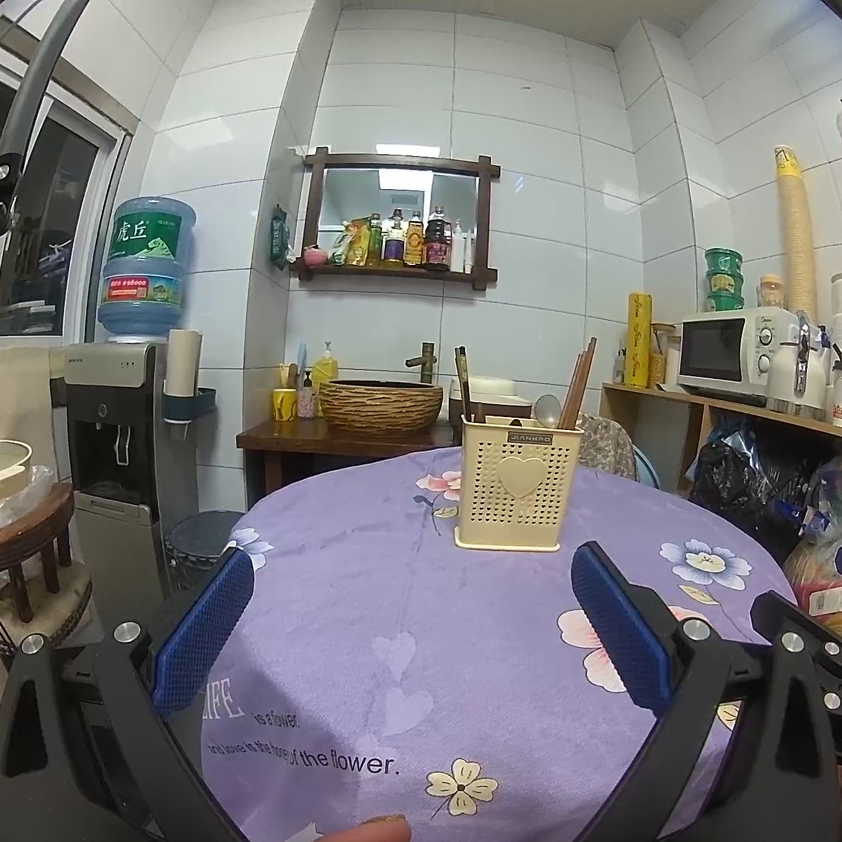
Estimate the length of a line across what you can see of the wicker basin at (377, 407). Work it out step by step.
True size ≈ 34.4 cm
Edge pixels: (320, 405), (438, 411)
Size in pixels = √((438 - 320)² + (411 - 405)²) = 118 px
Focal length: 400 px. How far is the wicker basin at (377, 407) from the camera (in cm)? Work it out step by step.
Depth = focal length × true size / size in pixels = 400 × 34.4 / 118 = 116.6 cm
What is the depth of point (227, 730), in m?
0.176
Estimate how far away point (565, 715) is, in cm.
20.5
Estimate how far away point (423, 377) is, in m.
1.402
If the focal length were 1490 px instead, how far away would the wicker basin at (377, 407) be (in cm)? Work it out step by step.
Depth = focal length × true size / size in pixels = 1490 × 34.4 / 118 = 434.4 cm
